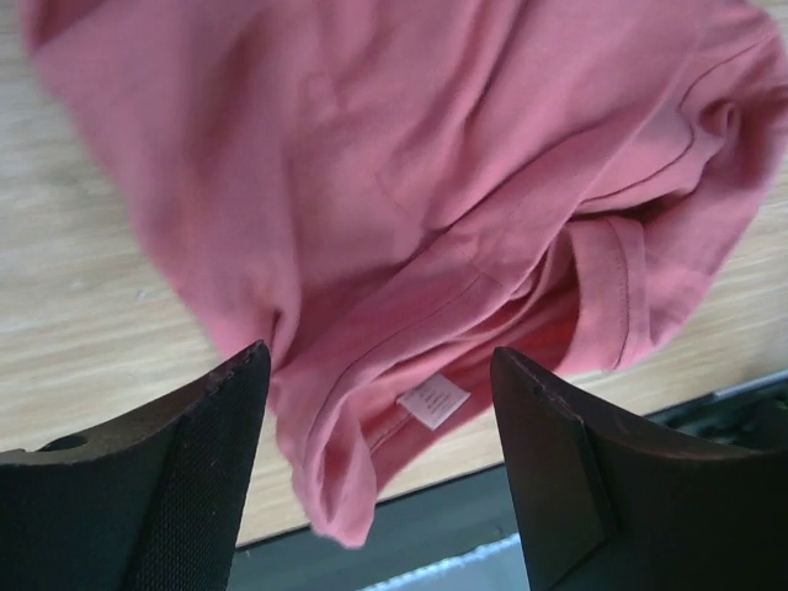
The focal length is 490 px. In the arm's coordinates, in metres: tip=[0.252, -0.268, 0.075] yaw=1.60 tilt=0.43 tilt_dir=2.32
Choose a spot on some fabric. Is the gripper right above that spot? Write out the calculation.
Fabric: at (384, 190)
Spot straight below the gripper: (338, 265)
Gap right in the image ≈ 0.020 m
Gap up in the image ≈ 0.030 m
Image right, in the arm's axes = (cos(yaw), sin(yaw)) = (cos(1.60), sin(1.60)) = (-0.029, 1.000)
Image up, in the arm's axes = (-sin(yaw), cos(yaw)) = (-1.000, -0.029)
Move = gap right × image right + gap up × image up = 0.020 × (-0.029, 1.000) + 0.030 × (-1.000, -0.029) = (-0.031, 0.019) m
New position = tip + move = (0.252, -0.268) + (-0.031, 0.019) = (0.221, -0.249) m
Length of the move = √((-0.031)² + 0.019²) = 0.036 m
Lined up (within 0.02 m)? 0.036 ≥ 0.02, so no
